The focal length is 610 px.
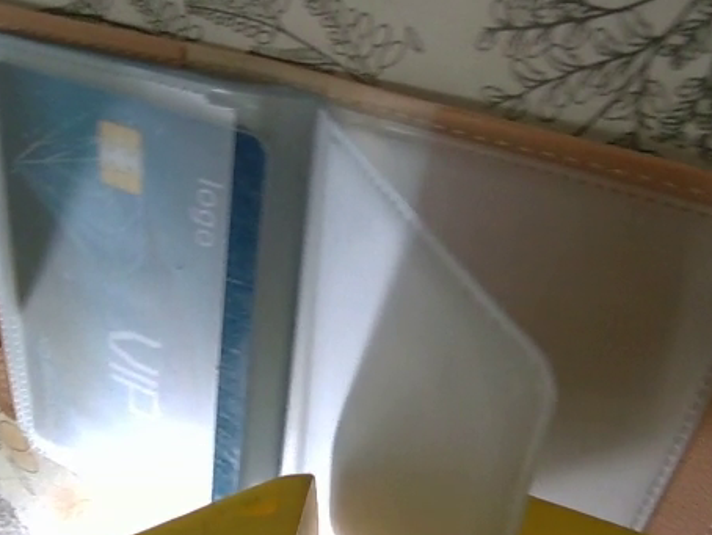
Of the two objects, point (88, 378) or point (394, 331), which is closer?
point (394, 331)

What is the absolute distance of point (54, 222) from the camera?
113 millimetres

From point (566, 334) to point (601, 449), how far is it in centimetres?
2.2

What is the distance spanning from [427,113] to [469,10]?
0.050 feet

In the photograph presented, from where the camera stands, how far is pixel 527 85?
8.4 cm

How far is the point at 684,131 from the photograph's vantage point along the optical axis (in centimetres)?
7.8

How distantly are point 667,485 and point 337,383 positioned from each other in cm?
5.6

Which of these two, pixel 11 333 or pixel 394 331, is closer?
pixel 394 331

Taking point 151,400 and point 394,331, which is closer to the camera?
point 394,331

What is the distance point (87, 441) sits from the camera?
0.14m

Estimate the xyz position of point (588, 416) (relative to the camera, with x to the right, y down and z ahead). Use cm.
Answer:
(3.7, 2.4, 9.7)

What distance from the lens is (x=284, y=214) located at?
0.10 m

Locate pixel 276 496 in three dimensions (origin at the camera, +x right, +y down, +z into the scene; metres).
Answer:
(-0.011, 0.031, 0.081)

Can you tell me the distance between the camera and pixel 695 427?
9.1cm

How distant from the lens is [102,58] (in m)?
0.10

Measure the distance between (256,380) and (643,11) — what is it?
0.269ft

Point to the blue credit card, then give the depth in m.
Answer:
(116, 270), 0.111 m

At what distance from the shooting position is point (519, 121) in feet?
0.28

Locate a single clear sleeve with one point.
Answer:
(422, 396)
